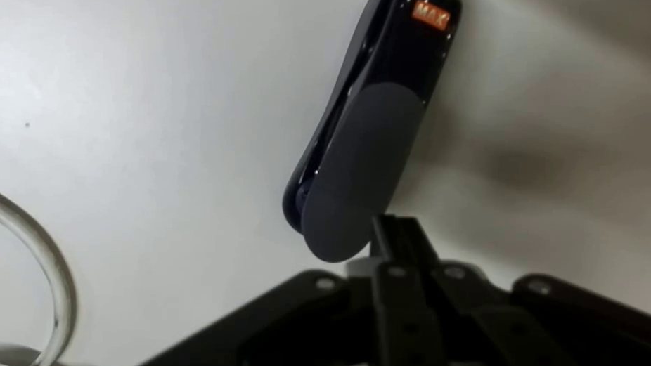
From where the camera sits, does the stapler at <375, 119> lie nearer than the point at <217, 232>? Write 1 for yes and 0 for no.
1
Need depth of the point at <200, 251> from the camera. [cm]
28.0 centimeters
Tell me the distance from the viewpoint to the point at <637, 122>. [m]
0.288 meters
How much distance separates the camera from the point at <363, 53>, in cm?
22.8 centimeters
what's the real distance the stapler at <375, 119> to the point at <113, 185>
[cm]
14.3 centimeters
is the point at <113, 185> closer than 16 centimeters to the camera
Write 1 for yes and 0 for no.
0
